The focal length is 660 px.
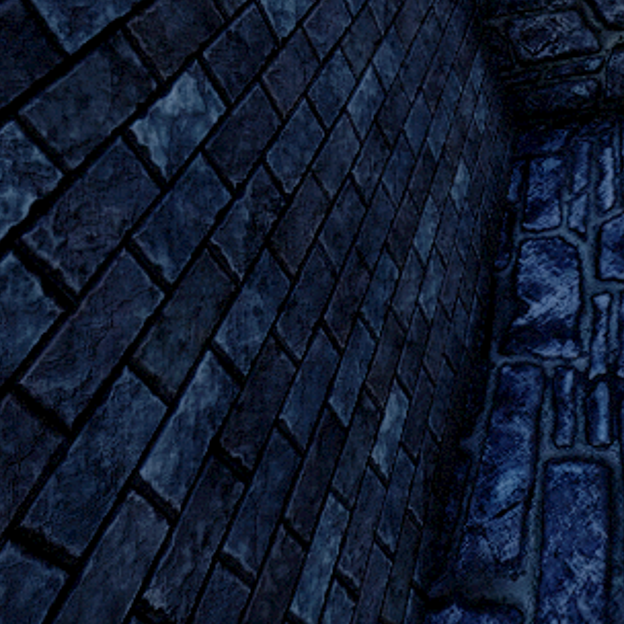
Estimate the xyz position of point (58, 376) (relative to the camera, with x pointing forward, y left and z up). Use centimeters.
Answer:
(152, 49, -11)

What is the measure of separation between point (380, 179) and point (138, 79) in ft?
4.21

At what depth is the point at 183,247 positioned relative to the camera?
180cm

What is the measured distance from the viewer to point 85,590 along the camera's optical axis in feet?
5.21

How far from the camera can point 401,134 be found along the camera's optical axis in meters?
2.93

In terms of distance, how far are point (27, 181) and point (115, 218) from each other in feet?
0.73

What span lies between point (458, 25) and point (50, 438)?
324 centimetres

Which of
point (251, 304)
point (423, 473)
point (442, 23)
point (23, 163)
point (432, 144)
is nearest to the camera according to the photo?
point (23, 163)

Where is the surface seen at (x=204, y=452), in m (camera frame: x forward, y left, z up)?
(1.87, 0.25, -0.33)

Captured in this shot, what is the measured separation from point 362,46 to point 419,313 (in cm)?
121

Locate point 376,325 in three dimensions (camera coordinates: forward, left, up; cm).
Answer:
(266, -27, -4)

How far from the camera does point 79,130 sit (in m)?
1.54

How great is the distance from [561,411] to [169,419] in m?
2.05

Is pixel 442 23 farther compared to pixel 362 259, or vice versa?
pixel 442 23

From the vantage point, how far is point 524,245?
12.9 feet

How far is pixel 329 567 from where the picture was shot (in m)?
2.33

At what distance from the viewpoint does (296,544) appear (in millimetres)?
2190

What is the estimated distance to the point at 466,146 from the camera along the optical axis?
368 cm

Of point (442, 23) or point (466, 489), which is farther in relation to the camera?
point (442, 23)

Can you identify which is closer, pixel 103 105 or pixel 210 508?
pixel 103 105

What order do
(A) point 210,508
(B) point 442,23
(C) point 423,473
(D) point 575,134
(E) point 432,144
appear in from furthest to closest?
(D) point 575,134, (B) point 442,23, (E) point 432,144, (C) point 423,473, (A) point 210,508

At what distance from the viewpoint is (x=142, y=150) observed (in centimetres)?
169

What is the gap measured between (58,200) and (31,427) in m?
0.45
